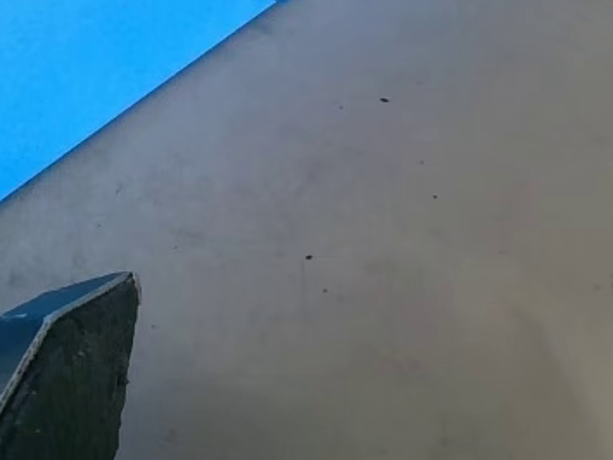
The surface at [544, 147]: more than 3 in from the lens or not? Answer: Yes.
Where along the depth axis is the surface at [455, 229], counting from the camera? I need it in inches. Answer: About 5.4 in.
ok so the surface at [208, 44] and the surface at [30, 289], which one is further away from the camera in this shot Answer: The surface at [208, 44].
